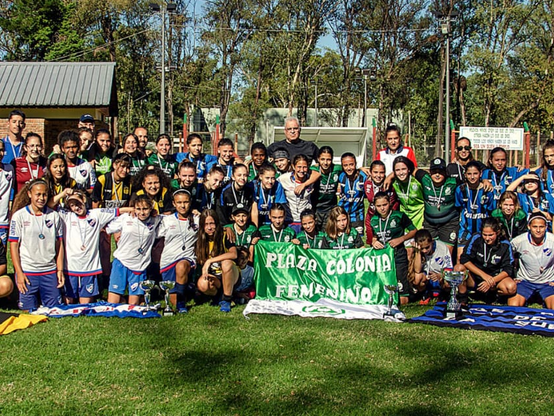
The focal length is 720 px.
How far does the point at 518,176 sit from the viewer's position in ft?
32.1

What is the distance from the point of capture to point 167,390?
526 centimetres

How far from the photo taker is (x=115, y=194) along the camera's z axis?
28.9ft

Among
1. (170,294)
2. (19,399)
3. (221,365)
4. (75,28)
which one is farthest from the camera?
(75,28)

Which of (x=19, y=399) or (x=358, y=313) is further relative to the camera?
(x=358, y=313)

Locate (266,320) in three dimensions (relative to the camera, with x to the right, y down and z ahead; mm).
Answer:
(-114, 1184, 7565)

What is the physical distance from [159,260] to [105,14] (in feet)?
128

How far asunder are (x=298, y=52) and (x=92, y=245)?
37858 mm

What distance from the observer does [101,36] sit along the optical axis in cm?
4512

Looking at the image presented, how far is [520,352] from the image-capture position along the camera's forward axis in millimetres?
6653

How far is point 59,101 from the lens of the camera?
2708cm

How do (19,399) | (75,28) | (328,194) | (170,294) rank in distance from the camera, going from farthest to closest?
(75,28) → (328,194) → (170,294) → (19,399)

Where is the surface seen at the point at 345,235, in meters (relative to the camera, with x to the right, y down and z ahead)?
(0.82, 0.34, 8.90)

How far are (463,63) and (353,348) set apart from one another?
41960mm

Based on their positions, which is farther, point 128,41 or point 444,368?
point 128,41

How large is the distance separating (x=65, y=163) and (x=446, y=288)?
477 centimetres

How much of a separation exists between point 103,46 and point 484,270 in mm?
39537

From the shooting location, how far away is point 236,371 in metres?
5.74

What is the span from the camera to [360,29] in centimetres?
4769

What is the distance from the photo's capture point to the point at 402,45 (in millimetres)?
48308

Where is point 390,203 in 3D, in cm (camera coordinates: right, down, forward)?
(136, -5, 897)

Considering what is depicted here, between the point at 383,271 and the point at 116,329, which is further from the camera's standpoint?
the point at 383,271

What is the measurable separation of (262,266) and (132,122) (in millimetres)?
39350
